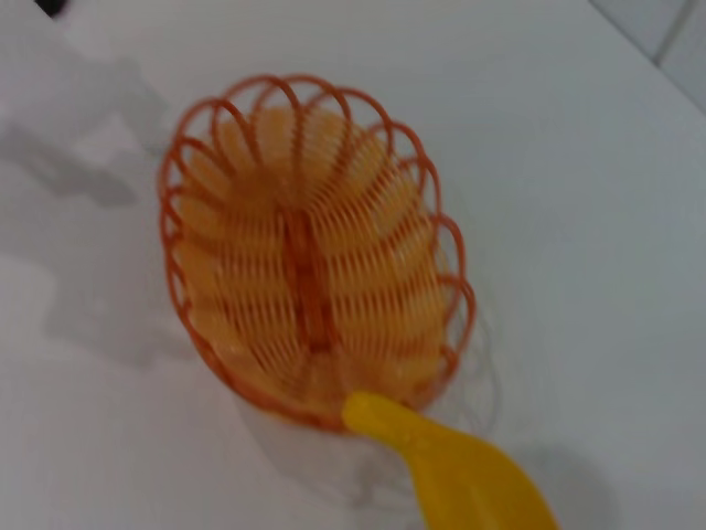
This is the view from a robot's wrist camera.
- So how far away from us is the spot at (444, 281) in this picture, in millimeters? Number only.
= 289
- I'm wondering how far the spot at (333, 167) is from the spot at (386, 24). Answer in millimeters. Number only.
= 149
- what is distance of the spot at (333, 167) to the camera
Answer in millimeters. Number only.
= 340
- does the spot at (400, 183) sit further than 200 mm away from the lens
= Yes
